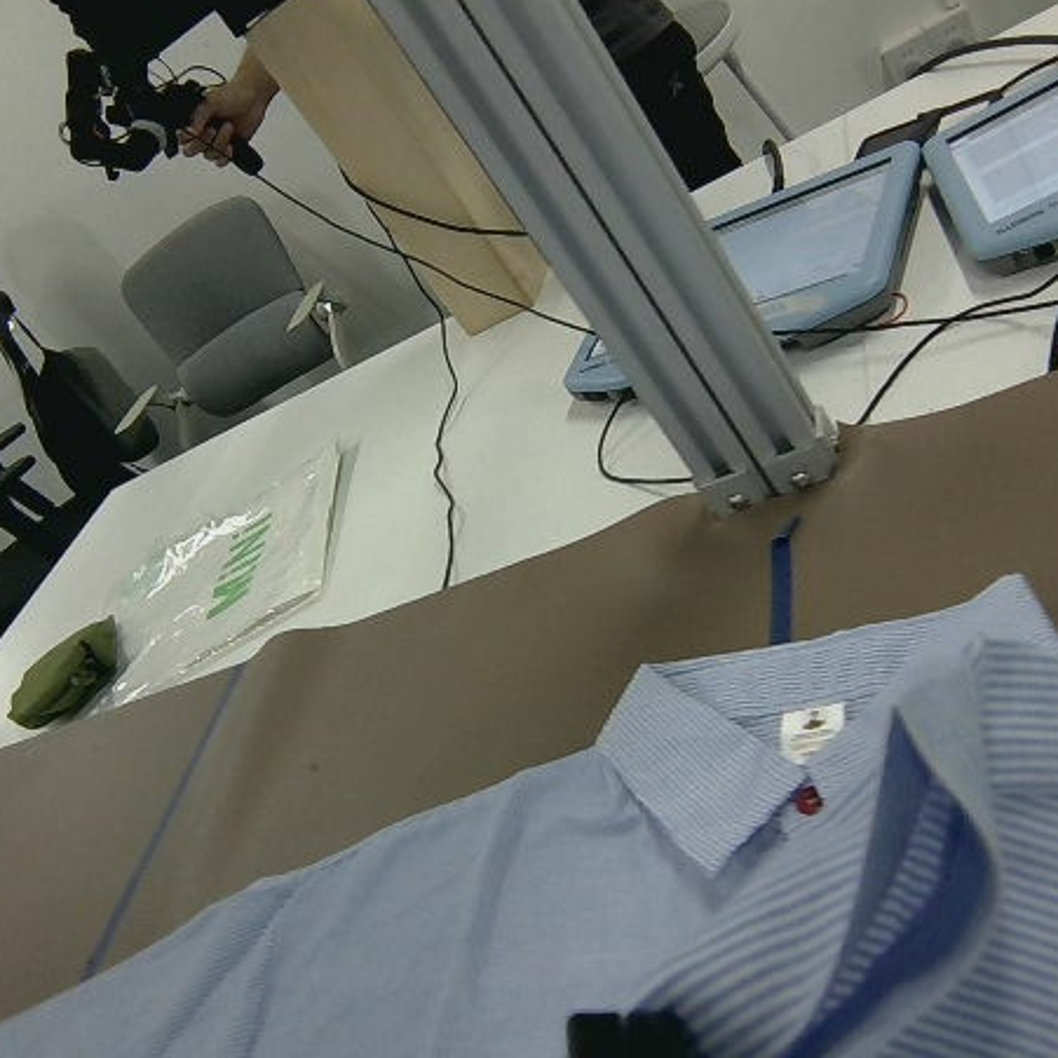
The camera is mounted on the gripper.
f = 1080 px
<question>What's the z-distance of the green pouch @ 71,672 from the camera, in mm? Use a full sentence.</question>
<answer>The estimated depth of the green pouch @ 71,672 from the camera is 1094 millimeters.</answer>
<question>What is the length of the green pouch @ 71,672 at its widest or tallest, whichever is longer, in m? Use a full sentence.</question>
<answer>The actual length of the green pouch @ 71,672 is close to 0.133 meters.</answer>
